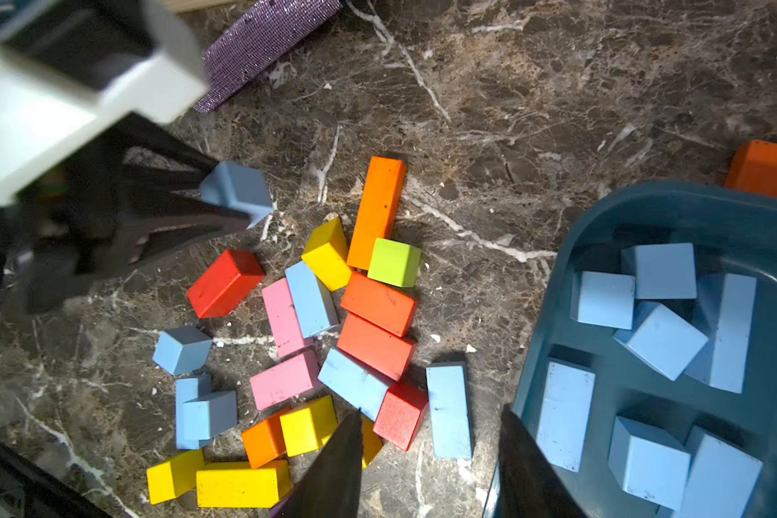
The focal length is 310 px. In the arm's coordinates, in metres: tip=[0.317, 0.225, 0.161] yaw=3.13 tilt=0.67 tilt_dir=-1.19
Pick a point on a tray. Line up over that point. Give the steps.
Tray: at (704, 217)
Spot straight below the gripper: (485, 352)
Gap right in the picture ≈ 0.126 m
Gap up in the picture ≈ 0.079 m
Picture right, in the arm's axes = (cos(yaw), sin(yaw)) = (cos(3.13), sin(3.13)) = (-1.000, 0.012)
Picture up, in the arm's axes = (-sin(yaw), cos(yaw)) = (-0.012, -1.000)
Move = gap right * picture right + gap up * picture up = 0.126 * (-1.000, 0.012) + 0.079 * (-0.012, -1.000) = (-0.127, -0.077) m
Goal = tip + move = (0.317, 0.225) + (-0.127, -0.077) = (0.190, 0.148) m
Length of the move = sqrt((-0.127)^2 + (-0.077)^2) = 0.149 m
Lined up already (within 0.02 m)? 0.149 >= 0.02, so no
